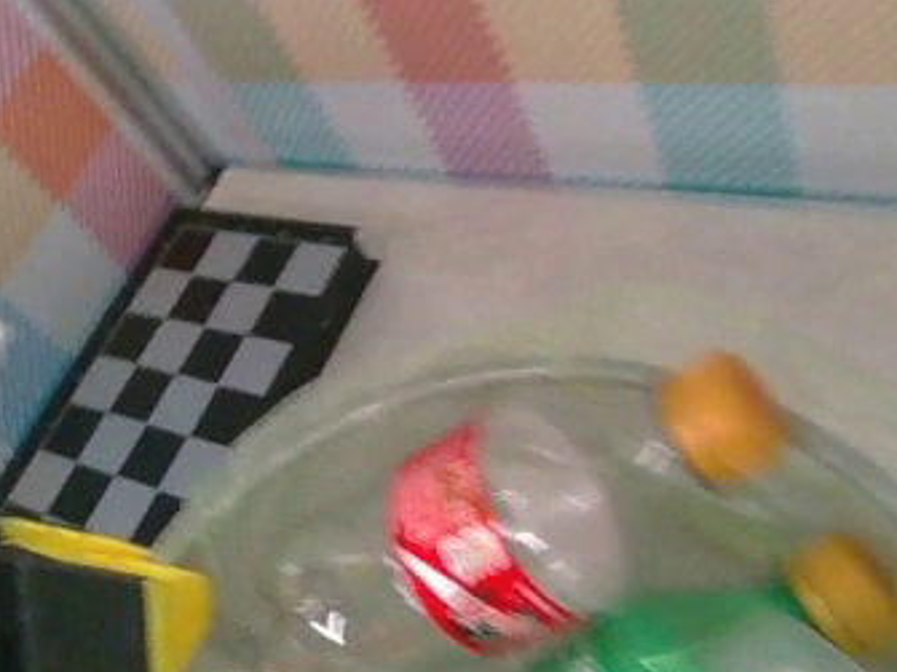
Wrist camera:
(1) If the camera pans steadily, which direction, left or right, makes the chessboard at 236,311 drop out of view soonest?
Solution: Right.
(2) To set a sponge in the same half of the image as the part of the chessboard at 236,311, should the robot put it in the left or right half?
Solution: Left.
